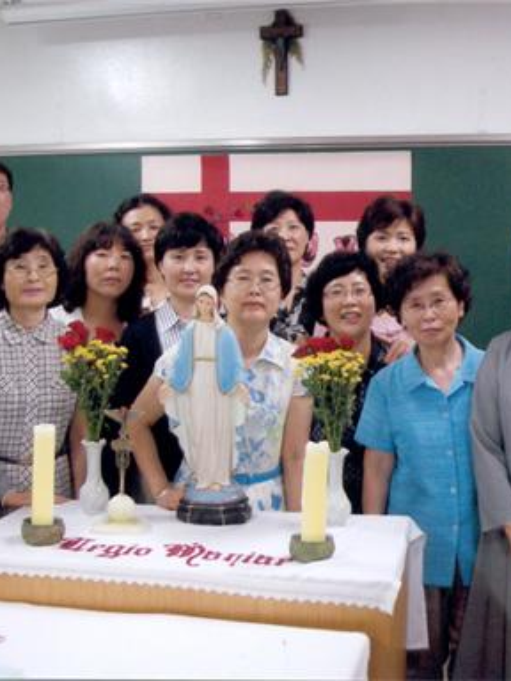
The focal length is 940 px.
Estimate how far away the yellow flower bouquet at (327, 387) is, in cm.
218.9
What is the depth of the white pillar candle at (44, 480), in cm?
213.1
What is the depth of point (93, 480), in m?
2.371
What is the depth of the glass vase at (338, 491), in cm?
225.4
